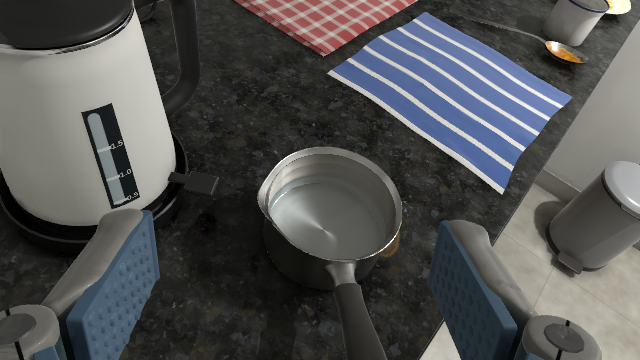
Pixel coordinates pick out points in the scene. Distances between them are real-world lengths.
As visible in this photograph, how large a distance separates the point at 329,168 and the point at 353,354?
0.22 meters

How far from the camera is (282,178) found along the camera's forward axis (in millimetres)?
473

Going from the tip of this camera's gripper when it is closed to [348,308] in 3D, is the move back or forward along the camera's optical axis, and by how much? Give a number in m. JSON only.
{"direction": "forward", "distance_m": 0.233}

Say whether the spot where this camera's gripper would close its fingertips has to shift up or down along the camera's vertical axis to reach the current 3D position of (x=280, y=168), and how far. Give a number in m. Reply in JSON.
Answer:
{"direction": "up", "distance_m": 0.035}

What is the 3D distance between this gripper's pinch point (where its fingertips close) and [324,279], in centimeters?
30.5

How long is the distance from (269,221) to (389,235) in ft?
0.39

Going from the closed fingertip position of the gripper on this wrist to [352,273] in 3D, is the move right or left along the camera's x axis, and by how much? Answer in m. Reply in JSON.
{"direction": "right", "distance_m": 0.036}

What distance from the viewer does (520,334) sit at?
103 mm

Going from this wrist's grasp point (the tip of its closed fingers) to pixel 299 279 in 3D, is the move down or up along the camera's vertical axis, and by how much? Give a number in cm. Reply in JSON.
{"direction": "down", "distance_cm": 7.6}

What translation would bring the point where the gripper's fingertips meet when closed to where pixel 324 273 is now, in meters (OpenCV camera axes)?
(0.011, 0.066, 0.286)

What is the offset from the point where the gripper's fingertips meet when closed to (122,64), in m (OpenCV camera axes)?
(-0.142, -0.110, 0.200)

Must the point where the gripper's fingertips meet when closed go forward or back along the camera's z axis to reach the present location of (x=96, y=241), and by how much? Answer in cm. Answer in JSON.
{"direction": "back", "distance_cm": 2.0}

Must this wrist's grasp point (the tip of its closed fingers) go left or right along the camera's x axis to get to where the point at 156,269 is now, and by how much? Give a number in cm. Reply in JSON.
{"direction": "left", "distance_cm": 4.3}

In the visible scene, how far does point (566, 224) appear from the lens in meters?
1.65

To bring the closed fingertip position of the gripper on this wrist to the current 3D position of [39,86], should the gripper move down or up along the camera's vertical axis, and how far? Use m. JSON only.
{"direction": "up", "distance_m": 0.087}

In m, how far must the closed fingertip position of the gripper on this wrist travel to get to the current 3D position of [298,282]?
0.32

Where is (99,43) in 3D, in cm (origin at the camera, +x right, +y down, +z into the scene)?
(-15.3, -9.5, 30.9)

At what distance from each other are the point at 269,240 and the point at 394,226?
0.408 feet

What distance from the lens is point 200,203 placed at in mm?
489

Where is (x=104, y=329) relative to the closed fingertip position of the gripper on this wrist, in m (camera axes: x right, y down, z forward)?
(-0.042, 0.011, -0.034)
